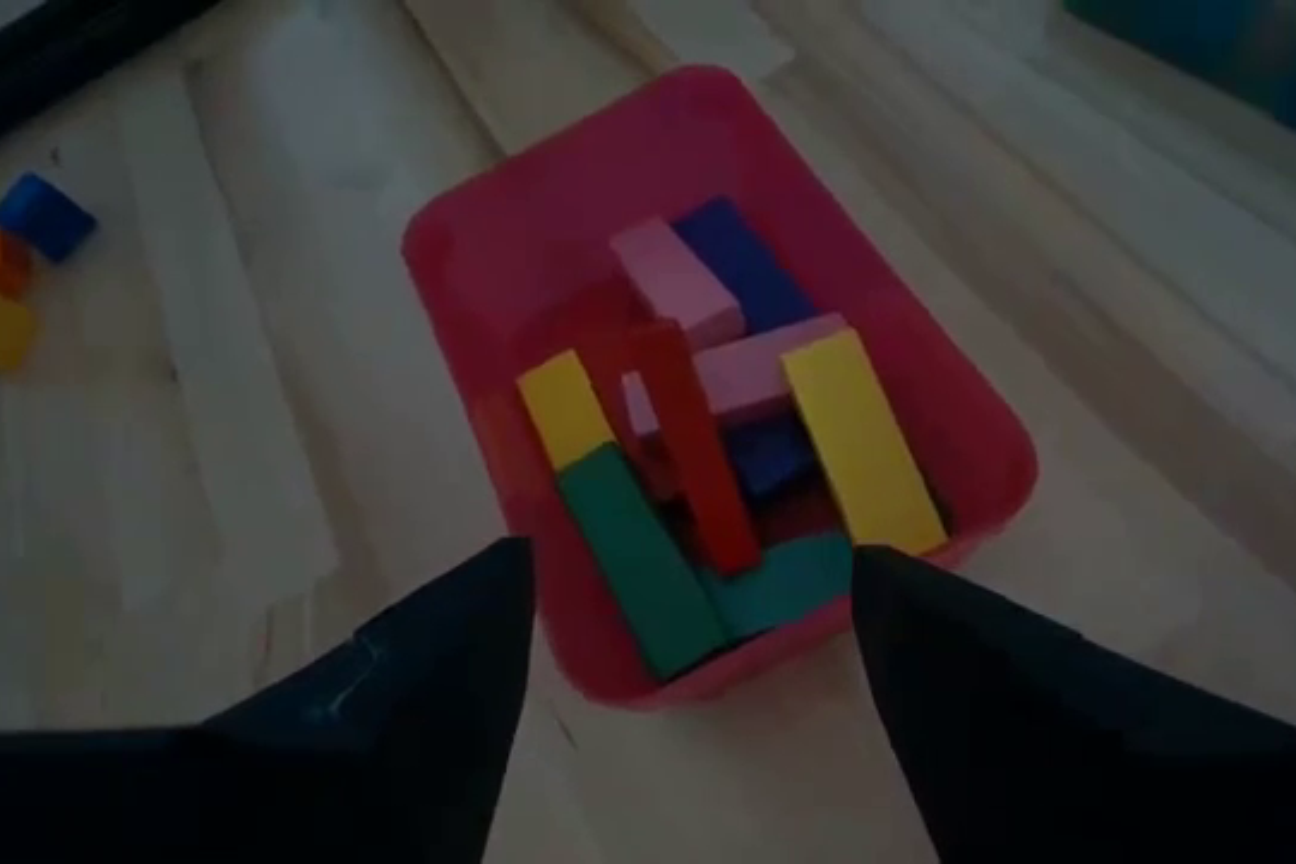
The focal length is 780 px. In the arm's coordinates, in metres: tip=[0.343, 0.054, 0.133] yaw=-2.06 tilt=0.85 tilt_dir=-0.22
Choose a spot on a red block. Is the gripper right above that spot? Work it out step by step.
Red block: at (661, 351)
Going straight down, the gripper lands at: (804, 698)
Offset right in the image ≈ -0.026 m
Offset up in the image ≈ 0.088 m
Image right, in the arm's axes = (cos(yaw), sin(yaw)) = (cos(-2.06), sin(-2.06)) = (-0.470, -0.883)
Image up, in the arm's axes = (-sin(yaw), cos(yaw)) = (0.883, -0.470)
Move = offset right * image right + offset up * image up = -0.026 * (-0.470, -0.883) + 0.088 * (0.883, -0.470) = (0.090, -0.018) m
Target = tip + move = (0.343, 0.054) + (0.090, -0.018) = (0.433, 0.036) m
Distance to move = sqrt(0.090^2 + (-0.018)^2) = 0.092 m
Lined up (within 0.02 m)? 0.092 >= 0.02, so no
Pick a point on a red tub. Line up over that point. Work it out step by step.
Red tub: at (507, 253)
Going straight down, the gripper lands at: (804, 698)
Offset right in the image ≈ -0.091 m
Offset up in the image ≈ 0.158 m
Image right, in the arm's axes = (cos(yaw), sin(yaw)) = (cos(-2.06), sin(-2.06)) = (-0.470, -0.883)
Image up, in the arm's axes = (-sin(yaw), cos(yaw)) = (0.883, -0.470)
Move = offset right * image right + offset up * image up = -0.091 * (-0.470, -0.883) + 0.158 * (0.883, -0.470) = (0.182, 0.006) m
Target = tip + move = (0.343, 0.054) + (0.182, 0.006) = (0.525, 0.060) m
Distance to move = sqrt(0.182^2 + 0.006^2) = 0.182 m
Lined up before moving (within 0.02 m)? 0.182 >= 0.02, so no
